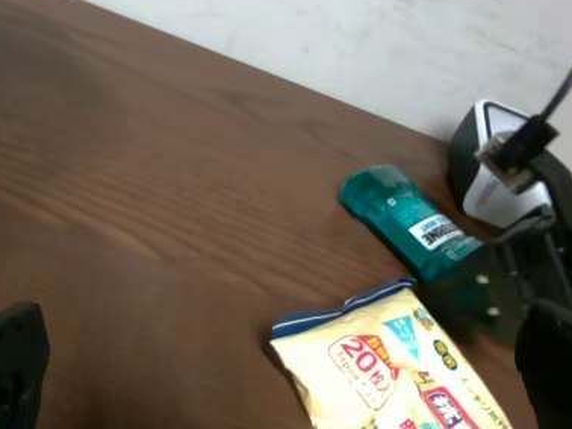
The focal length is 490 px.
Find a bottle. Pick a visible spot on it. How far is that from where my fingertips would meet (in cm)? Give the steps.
Where the fingertips would meet: at (270, 331), depth: about 9.5 cm
Bottle: at (382, 199), depth: about 42.0 cm
Forward = object depth - fingertip depth = 42.0 - 9.5 = 32.5 cm
Right of the fingertips: about 9.2 cm
Down from the fingertips: about 0.2 cm
Distance = sqrt(forward^2 + right^2 + down^2) = sqrt(32.5^2 + 9.2^2 + 0.2^2) = 33.8 cm
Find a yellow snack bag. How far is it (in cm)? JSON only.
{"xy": [385, 376], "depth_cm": 25.6}
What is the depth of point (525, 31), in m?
0.564
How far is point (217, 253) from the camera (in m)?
0.337
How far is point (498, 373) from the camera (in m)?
0.343
